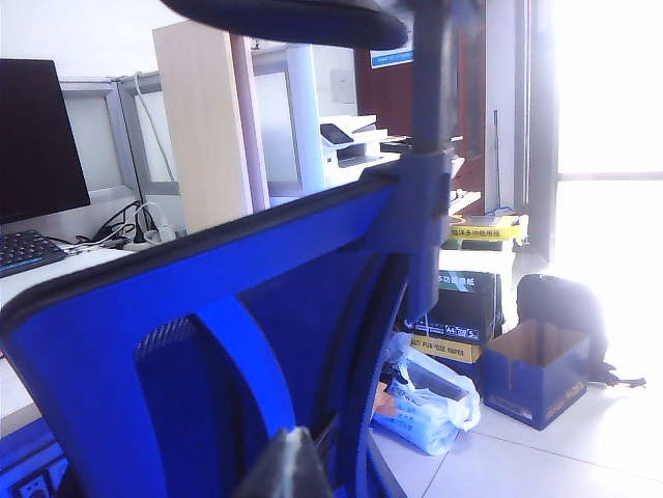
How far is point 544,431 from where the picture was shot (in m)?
1.461

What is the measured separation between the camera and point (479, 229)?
172.8 centimetres

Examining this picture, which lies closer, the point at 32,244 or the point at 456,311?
the point at 32,244

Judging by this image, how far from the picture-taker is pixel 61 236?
3.908 ft

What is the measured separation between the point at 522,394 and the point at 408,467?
0.431 m

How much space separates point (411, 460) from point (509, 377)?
1.339ft

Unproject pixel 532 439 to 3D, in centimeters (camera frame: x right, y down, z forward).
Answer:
(58.4, 57.3, 143.3)

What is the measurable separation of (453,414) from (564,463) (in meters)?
0.321

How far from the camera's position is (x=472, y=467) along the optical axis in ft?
4.476

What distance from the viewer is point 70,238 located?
120.7 cm

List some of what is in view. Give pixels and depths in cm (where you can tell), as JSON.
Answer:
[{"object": "monitor", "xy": [36, 136], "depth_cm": 107.0}, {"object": "dark backpack", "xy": [565, 305]}, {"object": "plastic bag", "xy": [430, 398], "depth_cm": 152.8}]

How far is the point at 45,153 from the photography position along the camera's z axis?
108.9 centimetres

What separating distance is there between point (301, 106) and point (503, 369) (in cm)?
106.7

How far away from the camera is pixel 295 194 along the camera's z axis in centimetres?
106.8

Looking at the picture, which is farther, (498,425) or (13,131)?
(498,425)

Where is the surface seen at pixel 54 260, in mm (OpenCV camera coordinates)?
(-620, 23, 1026)

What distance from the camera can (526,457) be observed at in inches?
54.06

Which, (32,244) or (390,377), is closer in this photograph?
(32,244)
